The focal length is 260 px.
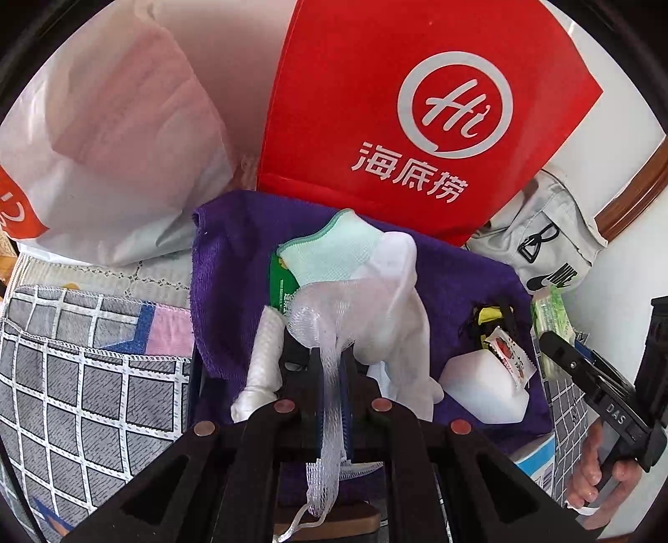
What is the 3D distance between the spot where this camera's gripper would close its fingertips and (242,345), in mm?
58

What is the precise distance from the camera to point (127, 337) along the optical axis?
13.7 centimetres

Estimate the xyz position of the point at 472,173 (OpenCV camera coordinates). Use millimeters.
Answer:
(114, -93, 168)

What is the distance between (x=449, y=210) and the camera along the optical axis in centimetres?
20.6

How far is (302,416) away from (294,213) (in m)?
0.158

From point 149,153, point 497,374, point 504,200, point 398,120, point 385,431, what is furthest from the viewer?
point 504,200

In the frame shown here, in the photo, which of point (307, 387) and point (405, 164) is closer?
point (307, 387)

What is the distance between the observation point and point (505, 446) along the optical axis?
0.541 ft

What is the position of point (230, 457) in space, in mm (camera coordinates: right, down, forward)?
(-31, 51, 62)

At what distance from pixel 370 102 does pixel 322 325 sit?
0.436 ft

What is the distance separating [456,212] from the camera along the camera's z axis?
0.684 ft

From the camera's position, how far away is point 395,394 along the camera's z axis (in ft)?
0.445

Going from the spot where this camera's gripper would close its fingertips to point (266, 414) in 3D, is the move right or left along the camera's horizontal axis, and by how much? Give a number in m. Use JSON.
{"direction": "left", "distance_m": 0.019}

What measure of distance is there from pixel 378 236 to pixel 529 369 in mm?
190

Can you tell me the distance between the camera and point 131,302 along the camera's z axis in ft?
0.486

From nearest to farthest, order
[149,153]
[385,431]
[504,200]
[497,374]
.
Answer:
[385,431] → [149,153] → [497,374] → [504,200]

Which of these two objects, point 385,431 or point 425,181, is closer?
point 385,431

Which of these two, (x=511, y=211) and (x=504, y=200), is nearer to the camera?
(x=504, y=200)

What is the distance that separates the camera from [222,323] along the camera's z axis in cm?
14.3

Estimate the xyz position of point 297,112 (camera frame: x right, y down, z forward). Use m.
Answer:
(-0.021, -0.112, 0.133)

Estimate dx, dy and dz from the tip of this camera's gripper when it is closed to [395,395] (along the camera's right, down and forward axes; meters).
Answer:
(0.038, 0.025, 0.004)

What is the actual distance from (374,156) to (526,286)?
0.992 ft

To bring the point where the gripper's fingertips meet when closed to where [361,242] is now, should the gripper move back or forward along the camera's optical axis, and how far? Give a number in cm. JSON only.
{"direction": "forward", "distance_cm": 4.1}

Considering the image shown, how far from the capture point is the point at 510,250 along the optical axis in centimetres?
26.0

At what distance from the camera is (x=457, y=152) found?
0.495 ft

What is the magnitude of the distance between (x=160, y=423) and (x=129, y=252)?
116mm

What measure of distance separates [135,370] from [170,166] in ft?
0.437
